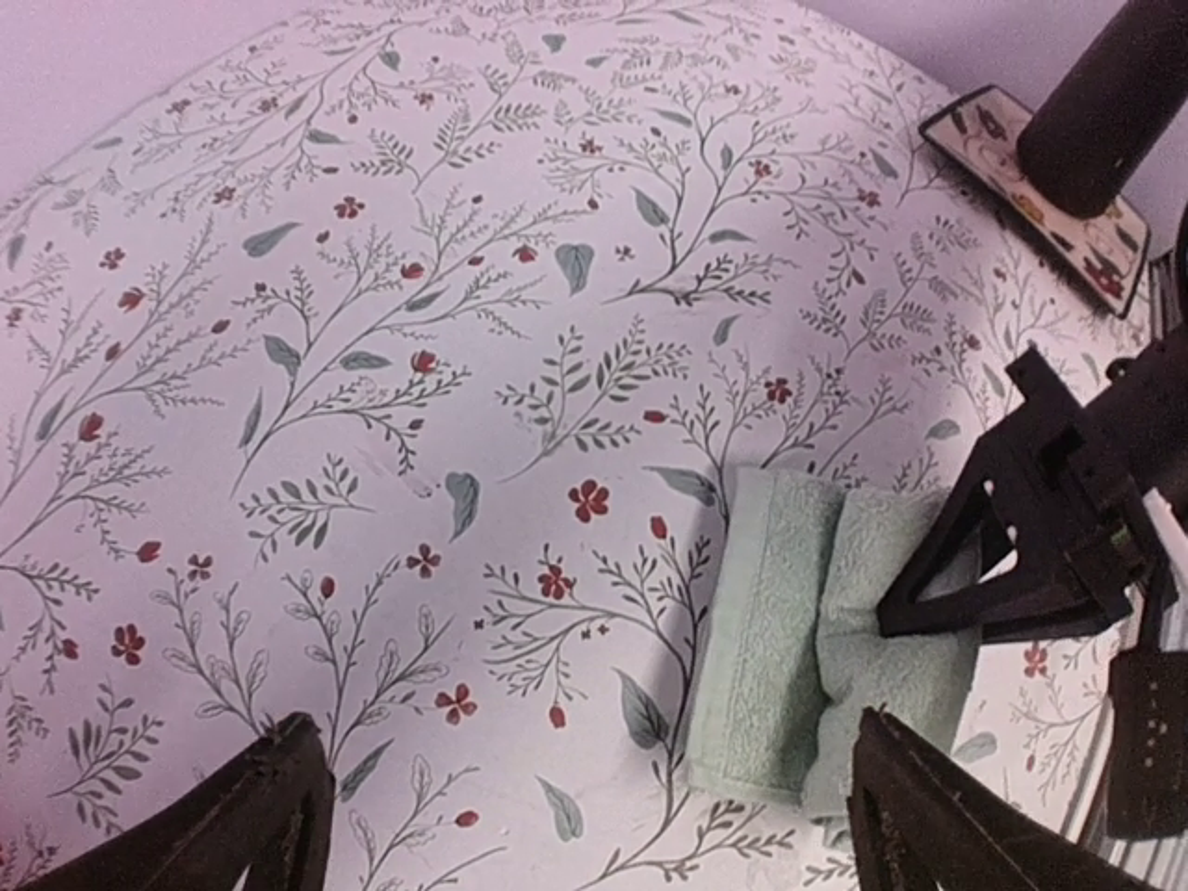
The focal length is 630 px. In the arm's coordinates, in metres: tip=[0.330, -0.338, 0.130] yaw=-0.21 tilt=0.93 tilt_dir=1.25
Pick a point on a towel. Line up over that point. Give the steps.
Towel: pixel (799, 658)
Going straight down, the gripper lands at: (544, 746)
Gap right in the picture ≈ 0.091 m
Gap up in the picture ≈ 0.029 m
Picture right, in the arm's axes = (cos(yaw), sin(yaw)) = (cos(-0.21), sin(-0.21)) = (0.978, -0.208)
Picture up, in the arm's axes = (-sin(yaw), cos(yaw)) = (0.208, 0.978)
Move = gap right × picture right + gap up × picture up = 0.091 × (0.978, -0.208) + 0.029 × (0.208, 0.978) = (0.095, 0.009) m
Target = tip + move = (0.330, -0.338) + (0.095, 0.009) = (0.425, -0.329) m
Length of the move = √(0.095² + 0.009²) = 0.095 m
Lined up to begin with (within 0.02 m)? 0.095 ≥ 0.02, so no
